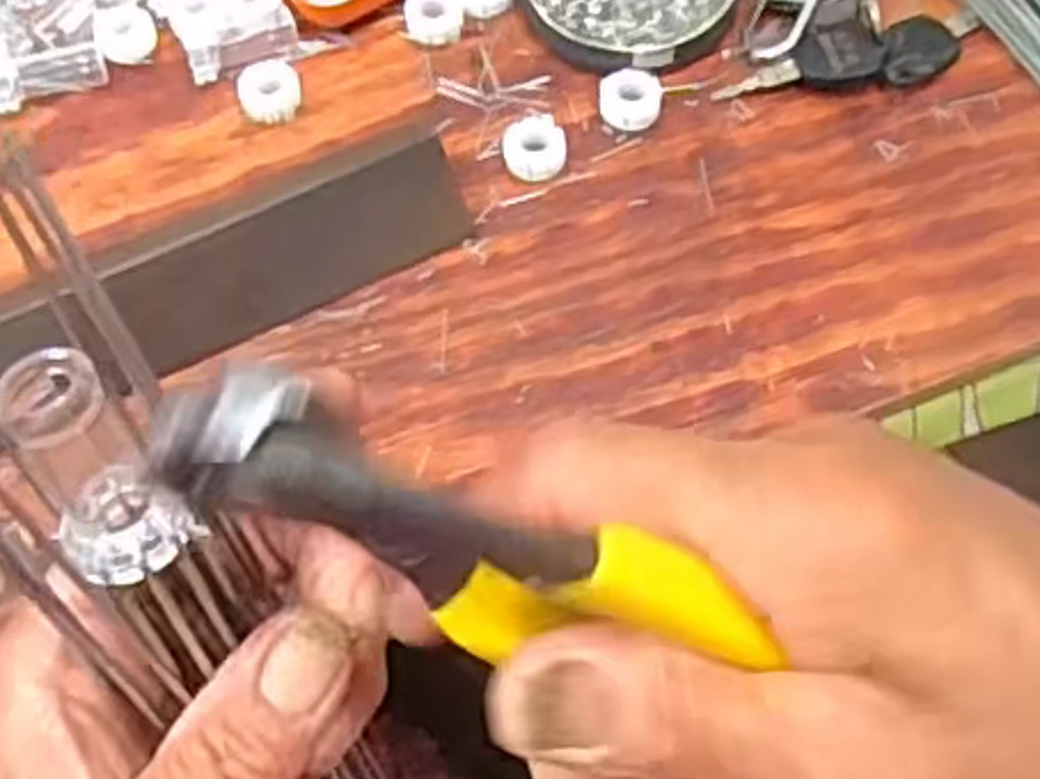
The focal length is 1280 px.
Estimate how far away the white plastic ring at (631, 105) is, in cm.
45.7
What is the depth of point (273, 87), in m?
0.458
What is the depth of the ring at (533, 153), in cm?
44.9
